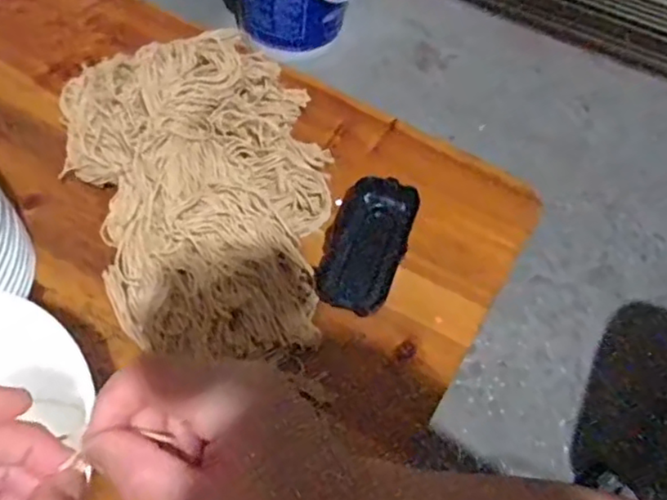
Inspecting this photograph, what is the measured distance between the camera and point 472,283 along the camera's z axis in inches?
18.34

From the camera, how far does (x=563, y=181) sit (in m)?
1.454

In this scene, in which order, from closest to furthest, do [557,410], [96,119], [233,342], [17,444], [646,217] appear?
[17,444] < [233,342] < [96,119] < [557,410] < [646,217]

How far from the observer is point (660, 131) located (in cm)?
129.5

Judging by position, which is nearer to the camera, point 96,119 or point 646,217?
point 96,119

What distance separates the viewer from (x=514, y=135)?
1.515 metres

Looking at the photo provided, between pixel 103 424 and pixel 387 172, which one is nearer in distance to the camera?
pixel 103 424

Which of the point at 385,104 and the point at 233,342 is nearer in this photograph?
the point at 233,342

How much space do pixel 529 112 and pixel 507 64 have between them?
128mm

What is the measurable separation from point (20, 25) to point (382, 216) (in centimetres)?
40.0

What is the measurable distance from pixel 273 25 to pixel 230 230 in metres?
1.146

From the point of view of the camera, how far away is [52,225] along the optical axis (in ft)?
1.573

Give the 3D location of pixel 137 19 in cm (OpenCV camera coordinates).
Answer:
(-18.8, -22.2, 59.9)

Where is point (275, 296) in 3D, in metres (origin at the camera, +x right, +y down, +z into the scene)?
(-0.040, 0.032, 0.439)

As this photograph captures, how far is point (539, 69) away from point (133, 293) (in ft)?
4.248

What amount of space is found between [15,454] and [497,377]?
99.9 centimetres

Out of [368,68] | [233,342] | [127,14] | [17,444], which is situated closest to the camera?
[17,444]

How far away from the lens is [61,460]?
25.3 centimetres

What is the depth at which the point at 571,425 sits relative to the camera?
1087mm

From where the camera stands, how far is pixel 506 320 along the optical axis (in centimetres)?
120.8

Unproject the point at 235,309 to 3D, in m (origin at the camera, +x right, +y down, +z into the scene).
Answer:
(-0.065, 0.040, 0.422)

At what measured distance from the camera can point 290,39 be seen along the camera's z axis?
58.55 inches

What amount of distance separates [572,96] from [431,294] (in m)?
1.146
